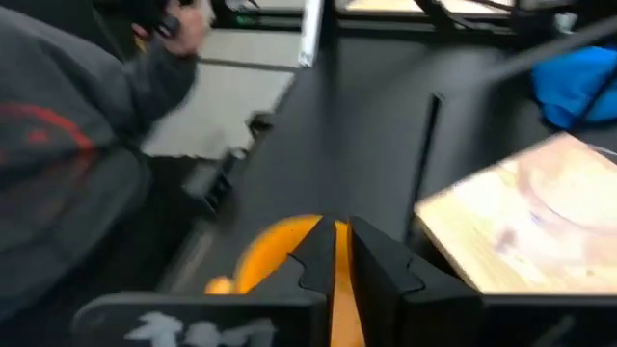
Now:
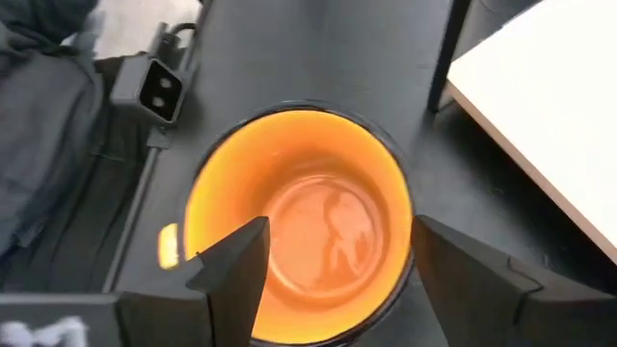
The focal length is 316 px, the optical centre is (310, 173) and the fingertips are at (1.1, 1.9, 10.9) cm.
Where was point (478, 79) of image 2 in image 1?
[441, 222]
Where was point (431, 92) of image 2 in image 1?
[406, 222]
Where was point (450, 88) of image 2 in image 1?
[421, 222]
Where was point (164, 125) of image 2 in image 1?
[210, 216]
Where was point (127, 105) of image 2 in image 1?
[197, 198]
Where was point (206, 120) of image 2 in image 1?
[239, 218]
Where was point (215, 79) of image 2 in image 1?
[253, 190]
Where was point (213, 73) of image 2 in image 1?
[253, 186]
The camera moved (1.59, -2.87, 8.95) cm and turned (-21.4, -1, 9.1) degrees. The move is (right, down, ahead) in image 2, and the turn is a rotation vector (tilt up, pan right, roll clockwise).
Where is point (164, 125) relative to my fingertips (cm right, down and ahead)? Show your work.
Same point in image 1: (210, 216)
Lens distortion: small
Corrected for the turn = (210, 216) rotated by (21.4, 1, -9.1) degrees = (214, 112)
Parallax in x = 214 - 164 = 50 px
Pixels from centre = 214 - 310 = -96 px
Depth = (focal length * move right - pixels from centre * move ahead) / parallax = (316 * 1.59 - (-96) * 8.95) / 50 = (502.44 - (-859.2)) / 50 = 1361.64 / 50 = 27.2 cm
Right of the camera = (x - centre x) * depth / focal length = (164 - 310) * 27.2 / 316 = -12.6 cm
Down from the camera = (y - centre y) * depth / focal length = (125 - 173) * 27.2 / 316 = -4.1 cm
From the fingertips = (right, down, depth) - fingertips = (-12.6, -4.1, 27.2) - (1.1, 1.9, 10.9) = (-13.7, -6.0, 16.3) cm
Would closing now pinch that exact spot? no
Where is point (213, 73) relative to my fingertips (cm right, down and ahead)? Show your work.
Same point in image 1: (253, 186)
Lens distortion: small
Corrected for the turn = (253, 186) rotated by (21.4, 1, -9.1) degrees = (249, 74)
Parallax in x = 249 - 213 = 36 px
Pixels from centre = 249 - 310 = -61 px
Depth = (focal length * move right - pixels from centre * move ahead) / parallax = (316 * 1.59 - (-61) * 8.95) / 36 = (502.44 - (-545.95)) / 36 = 1048.39 / 36 = 29.1 cm
Right of the camera = (x - centre x) * depth / focal length = (213 - 310) * 29.1 / 316 = -8.9 cm
Down from the camera = (y - centre y) * depth / focal length = (73 - 173) * 29.1 / 316 = -9.2 cm
From the fingertips = (right, down, depth) - fingertips = (-8.9, -9.2, 29.1) - (1.1, 1.9, 10.9) = (-10.0, -11.1, 18.2) cm
Would closing now pinch that exact spot? no
